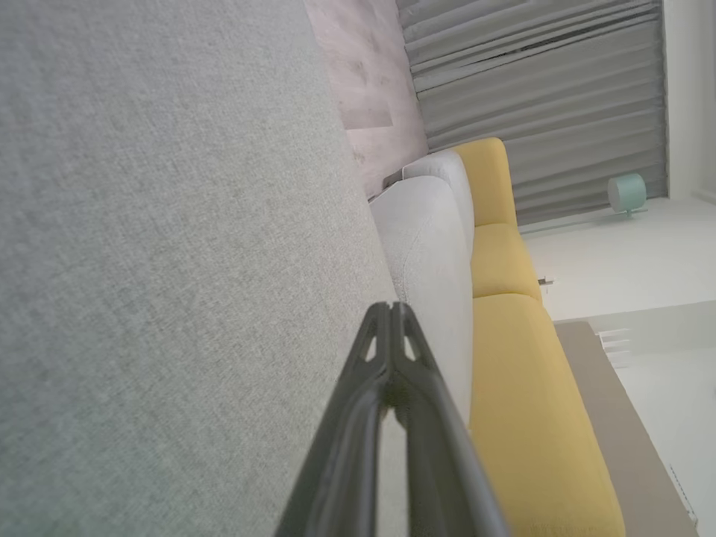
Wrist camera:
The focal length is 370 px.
Query: Depth order question: does point column 674, row 346 come after point column 35, row 92 going away from the camera? Return JSON.
Result: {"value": true}
Query: Taking 2 m as the threshold, is point column 593, row 49 beyond it from the camera? Return JSON.
Result: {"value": true}
Query: What distance separates point column 556, row 379 from the camera in m? Return JSON.
Result: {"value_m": 1.08}
Query: Point column 367, row 87 further away than point column 708, row 92? Return JSON.
Result: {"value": false}
Query: Estimate depth: point column 217, row 449. (in m) Return JSON.
Result: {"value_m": 0.14}
